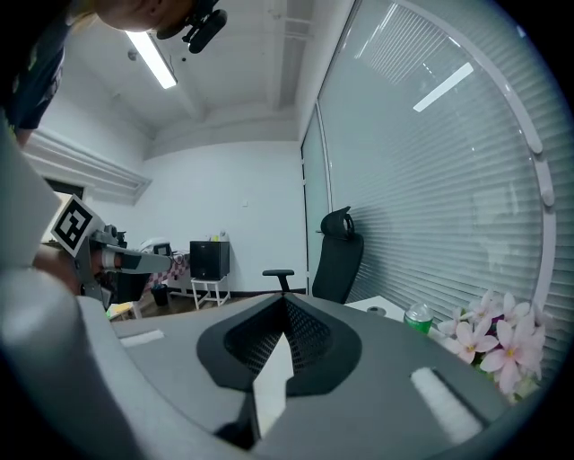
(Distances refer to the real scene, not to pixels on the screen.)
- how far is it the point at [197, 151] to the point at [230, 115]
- 0.94 meters
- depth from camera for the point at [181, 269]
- 1.39 meters
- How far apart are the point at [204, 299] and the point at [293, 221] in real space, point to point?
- 1.77 meters
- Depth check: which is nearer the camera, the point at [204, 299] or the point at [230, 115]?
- the point at [204, 299]
